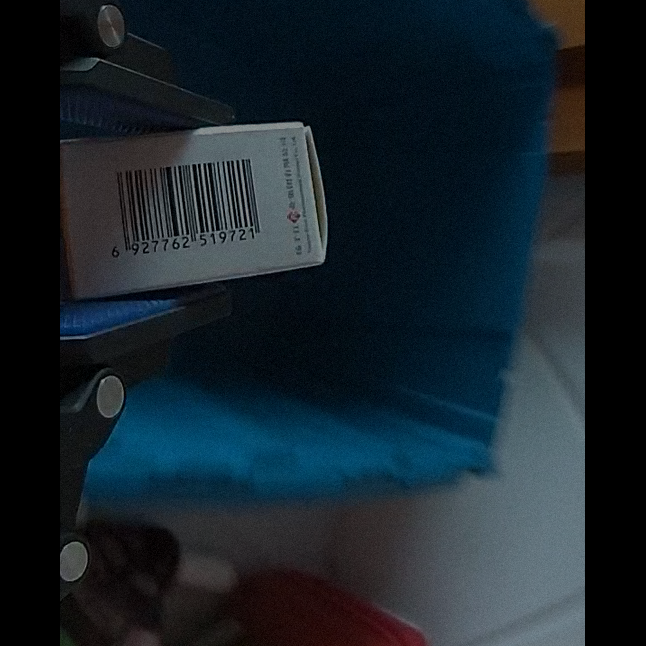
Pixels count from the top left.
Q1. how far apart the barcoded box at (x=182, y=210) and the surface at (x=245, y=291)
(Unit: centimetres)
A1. about 49.5 cm

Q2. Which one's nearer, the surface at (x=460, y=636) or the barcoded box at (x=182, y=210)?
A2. the barcoded box at (x=182, y=210)

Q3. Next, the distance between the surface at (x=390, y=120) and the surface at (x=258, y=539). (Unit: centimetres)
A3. about 51.3 cm

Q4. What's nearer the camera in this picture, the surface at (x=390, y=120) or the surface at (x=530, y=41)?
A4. the surface at (x=530, y=41)

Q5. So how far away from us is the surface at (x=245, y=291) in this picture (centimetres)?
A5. about 59.3 cm

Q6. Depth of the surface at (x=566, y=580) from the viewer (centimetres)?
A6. about 52.2 cm

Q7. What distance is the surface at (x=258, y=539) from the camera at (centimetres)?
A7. about 64.9 cm

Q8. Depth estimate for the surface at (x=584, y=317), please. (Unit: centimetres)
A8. about 59.4 cm

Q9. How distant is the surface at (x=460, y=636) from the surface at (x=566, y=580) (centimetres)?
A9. about 15.2 cm

